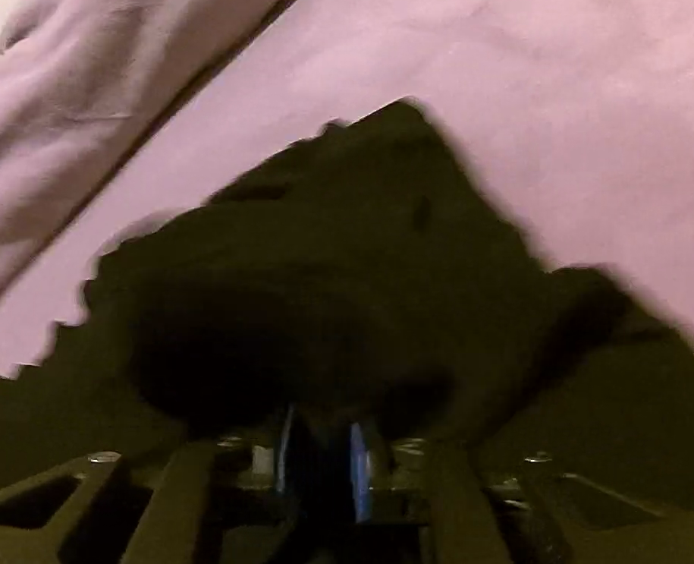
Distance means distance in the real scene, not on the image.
- Tell me how far it is between the point at x=541, y=28 and the point at x=14, y=11. Roughly is fine. Answer in a sentence.
- The point at x=14, y=11 lies at a distance from the point at x=541, y=28 of about 56 centimeters.
- Tell me how far it is between the point at x=495, y=184 and the point at x=442, y=23. Roughly is fine. Answer in a sentence.
- The point at x=442, y=23 lies at a distance from the point at x=495, y=184 of about 14 centimeters.
- Tell me how far it is between the point at x=310, y=212 and the point at x=632, y=208. Roughly is fine. Answer in a sentence.
- The point at x=632, y=208 lies at a distance from the point at x=310, y=212 of about 13 centimeters.
- Determine whether the point at x=495, y=184 is located at a distance greater than 10 centimeters from the camera. True or false?
- true
- please estimate depth for the point at x=14, y=11
Roughly is fine. Answer in a sentence.
- From where the picture was taken, the point at x=14, y=11 is about 50 centimeters away.
- Is the point at x=310, y=212 or the point at x=632, y=208 the nearer one? Answer in a sentence.
- The point at x=310, y=212 and the point at x=632, y=208 differ in depth, and the closer of them is the point at x=632, y=208.
- How far back from the lens is the point at x=442, y=23? Roughly is fine. Tell me briefly.
- The scene depth at the point at x=442, y=23 is 30 centimeters.
